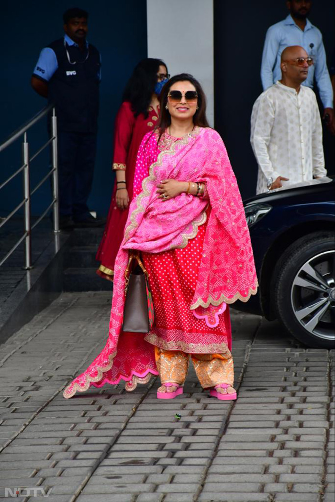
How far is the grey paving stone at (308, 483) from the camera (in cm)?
572.0
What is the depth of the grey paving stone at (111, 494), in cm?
579.5
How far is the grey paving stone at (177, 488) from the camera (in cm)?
578.9
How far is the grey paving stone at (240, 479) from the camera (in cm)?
591.8
